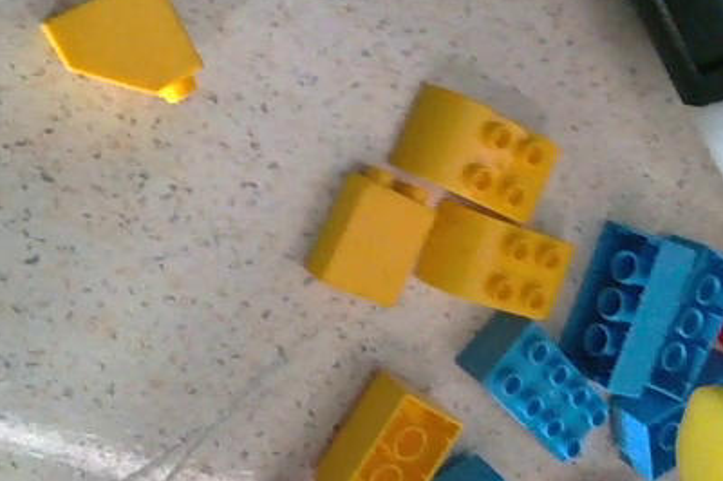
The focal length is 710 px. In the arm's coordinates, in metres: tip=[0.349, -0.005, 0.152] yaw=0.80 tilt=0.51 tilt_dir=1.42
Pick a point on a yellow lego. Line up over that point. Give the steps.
Yellow lego: at (393, 442)
Going straight down, the gripper lands at: (144, 195)
Offset right in the image ≈ 0.079 m
Offset up in the image ≈ -0.093 m
Image right, in the arm's axes = (cos(yaw), sin(yaw)) = (cos(0.80), sin(0.80)) = (0.697, 0.717)
Image up, in the arm's axes = (-sin(yaw), cos(yaw)) = (-0.717, 0.697)
Move = offset right × image right + offset up × image up = 0.079 × (0.697, 0.717) + (-0.093) × (-0.717, 0.697) = (0.122, -0.008) m
New position = tip + move = (0.349, -0.005) + (0.122, -0.008) = (0.471, -0.013) m
Distance to move = √(0.122² + (-0.008)²) = 0.122 m
Already lined up (within 0.02 m)? 0.122 ≥ 0.02, so no
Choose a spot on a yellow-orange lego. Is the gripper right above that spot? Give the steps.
Yellow-orange lego: at (456, 143)
Going straight down, the gripper lands at: (144, 195)
Offset right in the image ≈ 0.102 m
Offset up in the image ≈ 0.013 m
Image right, in the arm's axes = (cos(yaw), sin(yaw)) = (cos(0.80), sin(0.80)) = (0.697, 0.717)
Image up, in the arm's axes = (-sin(yaw), cos(yaw)) = (-0.717, 0.697)
Move = offset right × image right + offset up × image up = 0.102 × (0.697, 0.717) + 0.013 × (-0.717, 0.697) = (0.062, 0.082) m
New position = tip + move = (0.349, -0.005) + (0.062, 0.082) = (0.411, 0.077) m
Distance to move = √(0.062² + 0.082²) = 0.103 m
Lined up (within 0.02 m)? 0.103 ≥ 0.02, so no
